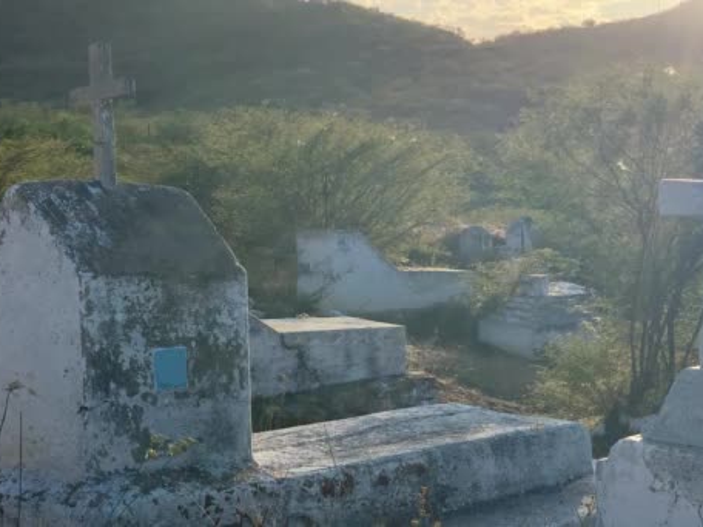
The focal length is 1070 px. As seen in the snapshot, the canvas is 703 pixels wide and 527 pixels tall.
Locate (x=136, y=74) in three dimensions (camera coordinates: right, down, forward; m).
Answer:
(-10.26, -9.01, 51.08)

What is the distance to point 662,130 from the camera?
441 inches

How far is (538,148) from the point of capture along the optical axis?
39.1 feet

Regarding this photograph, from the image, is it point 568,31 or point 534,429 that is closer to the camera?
point 534,429

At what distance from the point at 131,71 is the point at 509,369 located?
41661 millimetres

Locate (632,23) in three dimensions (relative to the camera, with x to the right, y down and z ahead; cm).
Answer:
(1613, -1374, 6148)

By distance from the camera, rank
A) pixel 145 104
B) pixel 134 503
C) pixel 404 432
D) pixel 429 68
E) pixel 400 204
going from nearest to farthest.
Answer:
1. pixel 134 503
2. pixel 404 432
3. pixel 400 204
4. pixel 145 104
5. pixel 429 68

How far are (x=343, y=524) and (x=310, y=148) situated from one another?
11.8m

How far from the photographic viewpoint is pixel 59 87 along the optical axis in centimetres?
4563

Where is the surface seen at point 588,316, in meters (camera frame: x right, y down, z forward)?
(3.19, 0.72, 14.47)

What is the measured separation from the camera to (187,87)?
4856 centimetres

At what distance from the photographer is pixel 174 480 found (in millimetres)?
3412

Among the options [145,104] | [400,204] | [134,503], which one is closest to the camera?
[134,503]

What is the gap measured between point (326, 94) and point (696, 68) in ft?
119

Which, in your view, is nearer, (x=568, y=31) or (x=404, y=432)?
(x=404, y=432)

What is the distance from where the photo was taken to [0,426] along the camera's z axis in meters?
3.31

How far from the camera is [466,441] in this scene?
4287 millimetres

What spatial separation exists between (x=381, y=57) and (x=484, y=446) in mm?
55294

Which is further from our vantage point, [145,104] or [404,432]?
[145,104]

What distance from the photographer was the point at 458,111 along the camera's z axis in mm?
46677

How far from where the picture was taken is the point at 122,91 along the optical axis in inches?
146

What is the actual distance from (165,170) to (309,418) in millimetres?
8949

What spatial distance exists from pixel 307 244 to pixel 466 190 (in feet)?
19.7
